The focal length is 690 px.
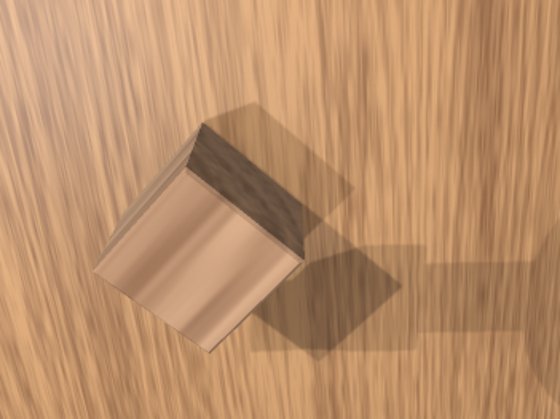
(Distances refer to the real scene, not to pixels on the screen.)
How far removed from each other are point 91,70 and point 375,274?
79 mm

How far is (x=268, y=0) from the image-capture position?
141 mm

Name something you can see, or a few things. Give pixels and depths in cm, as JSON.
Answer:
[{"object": "block", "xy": [205, 241], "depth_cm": 13.0}]

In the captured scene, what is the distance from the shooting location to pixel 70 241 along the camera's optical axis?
6.42 inches

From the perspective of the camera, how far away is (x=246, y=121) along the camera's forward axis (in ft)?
0.495

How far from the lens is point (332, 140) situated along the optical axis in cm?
15.2

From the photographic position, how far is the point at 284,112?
15.0 centimetres

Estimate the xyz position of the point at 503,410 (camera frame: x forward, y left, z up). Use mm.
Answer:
(183, -60, -54)

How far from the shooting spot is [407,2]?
140 millimetres

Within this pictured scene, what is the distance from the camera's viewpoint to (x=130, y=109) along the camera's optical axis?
0.492ft

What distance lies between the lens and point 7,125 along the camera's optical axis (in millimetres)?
152

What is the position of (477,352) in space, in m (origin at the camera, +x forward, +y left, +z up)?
(0.175, -0.051, -0.037)
